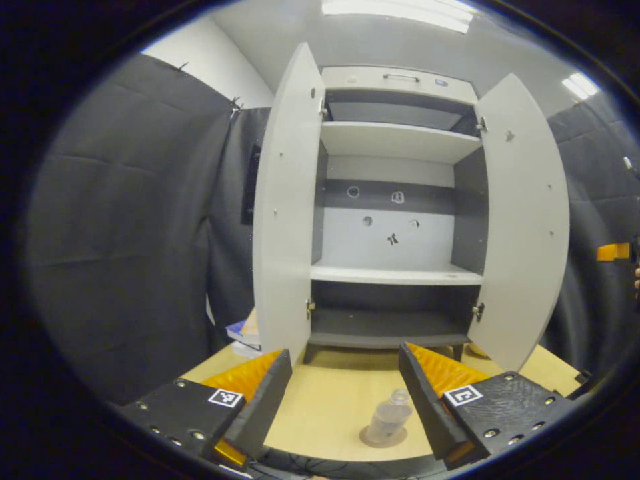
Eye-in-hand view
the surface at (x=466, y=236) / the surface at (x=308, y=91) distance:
699mm
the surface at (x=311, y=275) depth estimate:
564mm
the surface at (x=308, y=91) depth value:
376mm
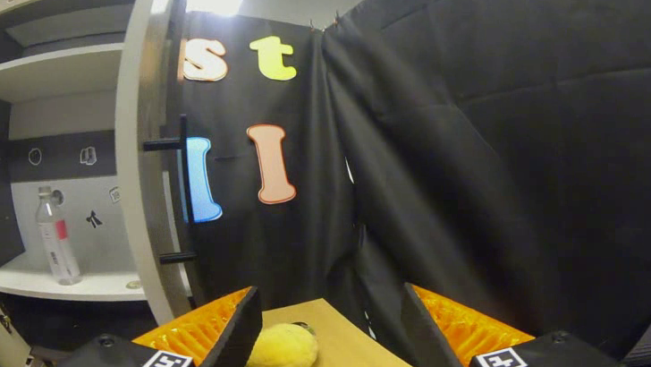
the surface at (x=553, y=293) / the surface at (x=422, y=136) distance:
658mm
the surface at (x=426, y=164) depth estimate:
834mm
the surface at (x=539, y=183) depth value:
546mm
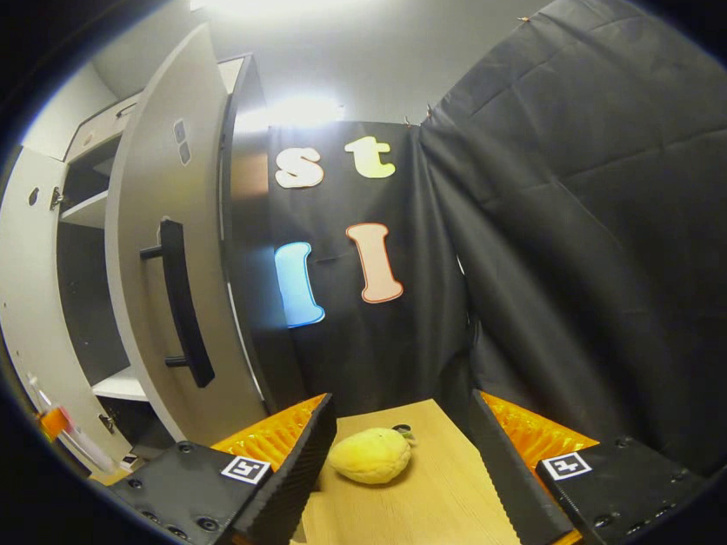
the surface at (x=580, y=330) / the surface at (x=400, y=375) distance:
630mm
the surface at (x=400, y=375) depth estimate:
925mm
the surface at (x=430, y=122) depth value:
1057mm
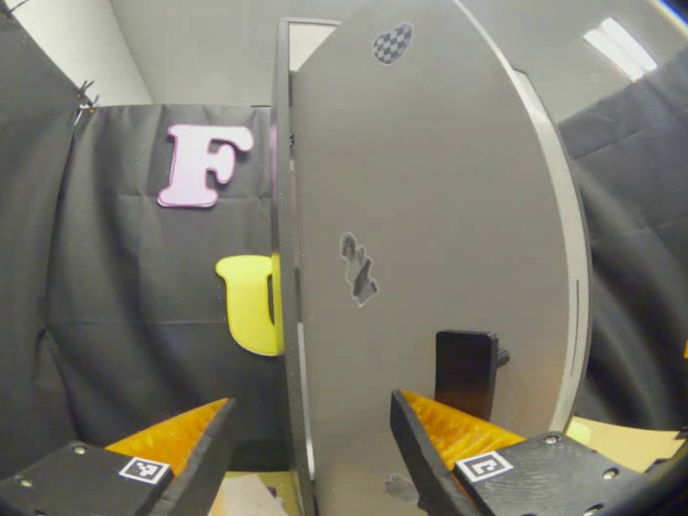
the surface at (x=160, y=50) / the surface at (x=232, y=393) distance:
2492mm
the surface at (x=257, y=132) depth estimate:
1006mm
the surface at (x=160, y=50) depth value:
1461mm
